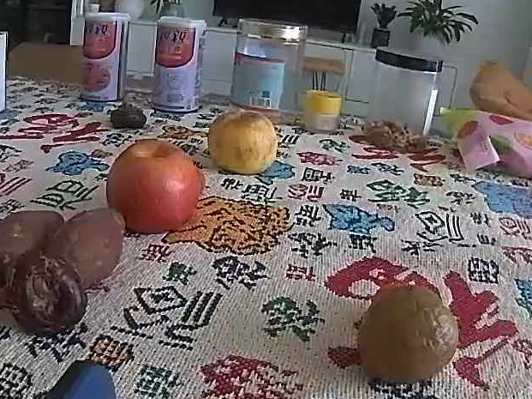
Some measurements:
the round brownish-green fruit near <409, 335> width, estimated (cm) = 4.8
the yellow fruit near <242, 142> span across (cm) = 6.3
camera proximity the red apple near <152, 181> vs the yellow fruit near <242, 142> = red apple
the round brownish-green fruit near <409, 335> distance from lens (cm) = 23.8
